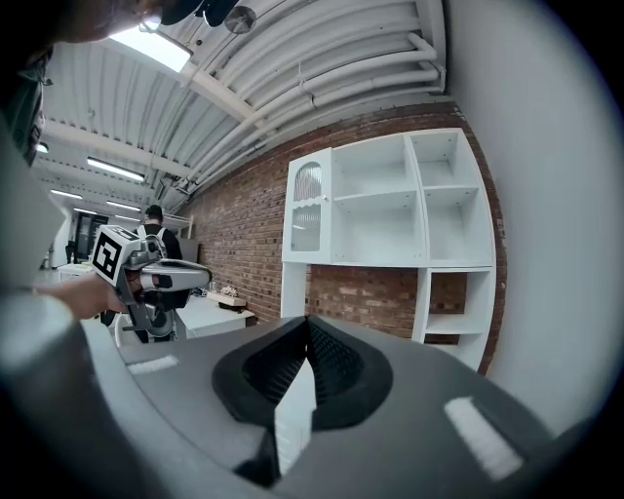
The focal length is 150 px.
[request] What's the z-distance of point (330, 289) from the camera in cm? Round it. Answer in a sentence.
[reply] It's about 102 cm away.
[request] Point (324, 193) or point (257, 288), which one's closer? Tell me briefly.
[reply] Should be point (324, 193).
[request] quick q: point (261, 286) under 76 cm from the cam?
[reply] No
